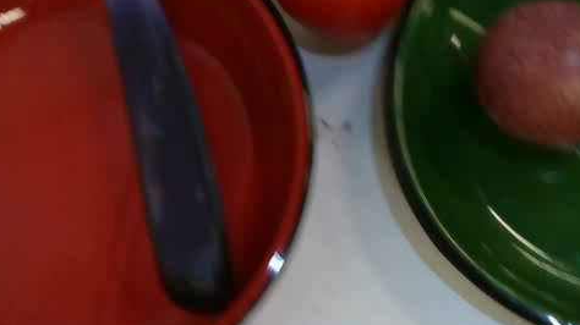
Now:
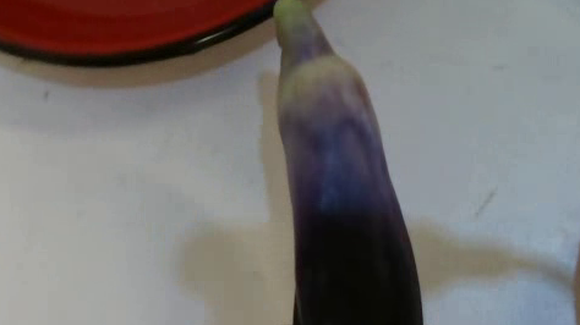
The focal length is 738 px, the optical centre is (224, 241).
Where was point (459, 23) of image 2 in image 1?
out of view
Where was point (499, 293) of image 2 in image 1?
out of view
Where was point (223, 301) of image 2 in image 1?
out of view
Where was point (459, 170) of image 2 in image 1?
out of view
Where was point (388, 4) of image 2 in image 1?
out of view
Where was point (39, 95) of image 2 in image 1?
out of view
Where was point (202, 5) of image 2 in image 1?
out of view
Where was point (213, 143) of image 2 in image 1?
out of view
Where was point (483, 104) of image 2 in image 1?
out of view
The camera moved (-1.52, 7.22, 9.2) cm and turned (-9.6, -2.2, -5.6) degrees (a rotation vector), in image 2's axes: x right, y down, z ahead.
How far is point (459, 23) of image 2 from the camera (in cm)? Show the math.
In image 1: out of view, so can't triangulate
Estimated depth ≈ 25.9 cm
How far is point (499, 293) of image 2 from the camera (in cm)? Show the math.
In image 1: out of view, so can't triangulate
Estimated depth ≈ 25.4 cm
